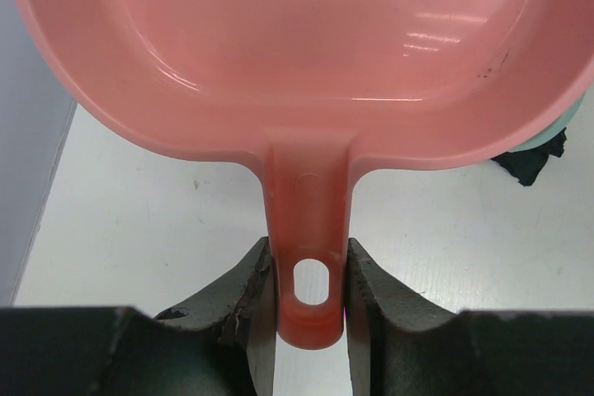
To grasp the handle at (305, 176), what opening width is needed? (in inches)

1.0 in

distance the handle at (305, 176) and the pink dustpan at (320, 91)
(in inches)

1.3 in

